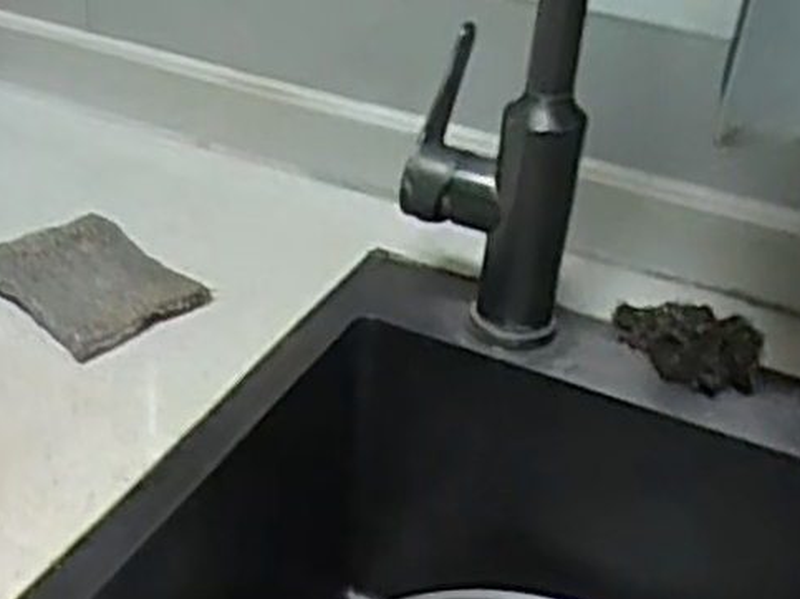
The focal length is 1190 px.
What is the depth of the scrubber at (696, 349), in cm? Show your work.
Edges: (612, 322), (760, 366)
True size ≈ 8.1 cm
Size in the image = √((760 − 612)² + (366 − 322)²) = 154 px
Depth = focal length × true size / size in the image = 1190 × 8.1 / 154 = 62.6 cm
